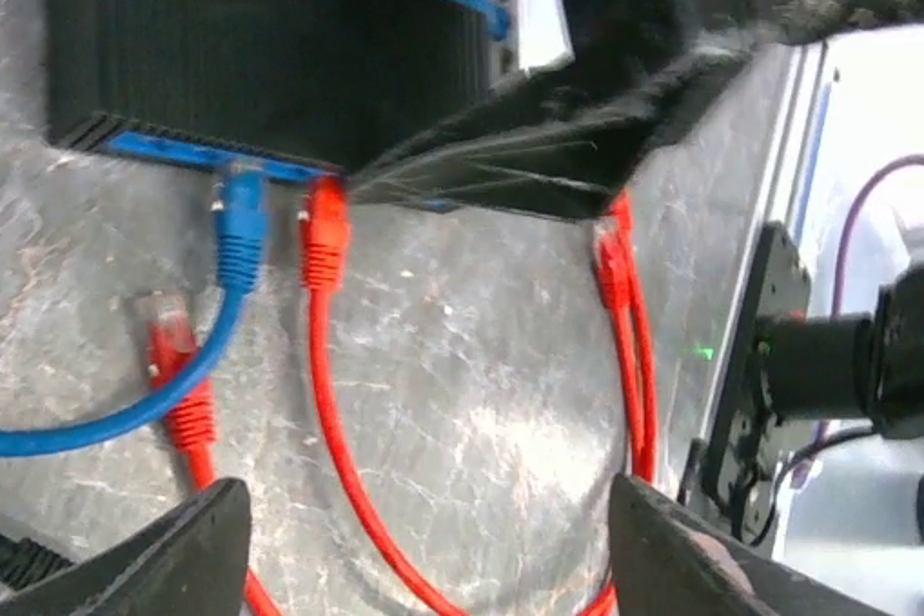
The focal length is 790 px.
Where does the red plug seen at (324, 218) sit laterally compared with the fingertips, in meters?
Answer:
left by 0.031 m
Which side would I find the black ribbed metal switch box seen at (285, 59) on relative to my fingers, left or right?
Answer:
left
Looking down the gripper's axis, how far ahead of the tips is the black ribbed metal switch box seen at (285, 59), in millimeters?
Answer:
about 128 mm
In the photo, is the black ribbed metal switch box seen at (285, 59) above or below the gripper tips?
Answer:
above
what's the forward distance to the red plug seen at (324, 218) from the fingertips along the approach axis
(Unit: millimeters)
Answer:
about 110 mm
